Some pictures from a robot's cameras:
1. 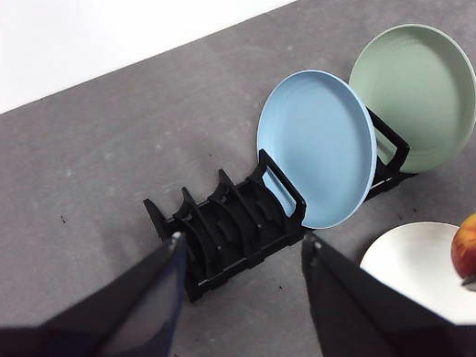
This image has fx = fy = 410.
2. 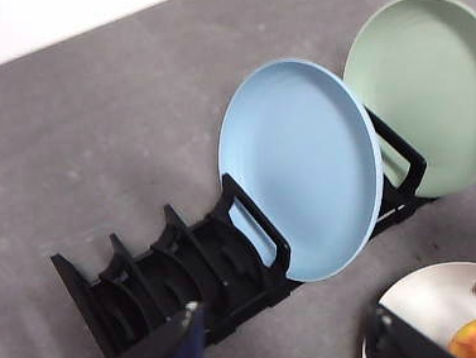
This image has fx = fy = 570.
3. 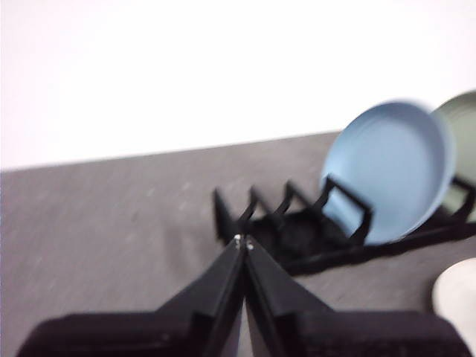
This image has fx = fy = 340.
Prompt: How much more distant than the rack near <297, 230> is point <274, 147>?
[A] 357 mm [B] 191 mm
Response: A

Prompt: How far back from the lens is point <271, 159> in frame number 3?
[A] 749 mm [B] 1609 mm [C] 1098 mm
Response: A

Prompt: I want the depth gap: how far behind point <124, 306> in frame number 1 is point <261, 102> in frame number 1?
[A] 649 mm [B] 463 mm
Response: A

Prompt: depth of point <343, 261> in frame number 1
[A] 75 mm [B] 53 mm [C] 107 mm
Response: C

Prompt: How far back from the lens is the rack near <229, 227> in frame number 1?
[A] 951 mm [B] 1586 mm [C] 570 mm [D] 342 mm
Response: C

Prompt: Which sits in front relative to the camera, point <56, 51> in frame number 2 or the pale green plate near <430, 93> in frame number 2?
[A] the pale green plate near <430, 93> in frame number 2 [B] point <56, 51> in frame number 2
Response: A

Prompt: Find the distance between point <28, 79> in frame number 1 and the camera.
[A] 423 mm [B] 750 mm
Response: B

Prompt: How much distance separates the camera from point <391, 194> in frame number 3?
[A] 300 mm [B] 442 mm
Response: B

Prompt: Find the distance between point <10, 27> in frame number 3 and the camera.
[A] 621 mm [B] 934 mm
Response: A

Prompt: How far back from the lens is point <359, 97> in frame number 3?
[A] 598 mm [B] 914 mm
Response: B

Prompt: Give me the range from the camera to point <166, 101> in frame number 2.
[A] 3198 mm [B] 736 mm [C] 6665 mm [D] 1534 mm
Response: B

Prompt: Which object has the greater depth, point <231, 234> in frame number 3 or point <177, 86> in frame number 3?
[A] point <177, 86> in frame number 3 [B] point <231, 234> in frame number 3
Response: A

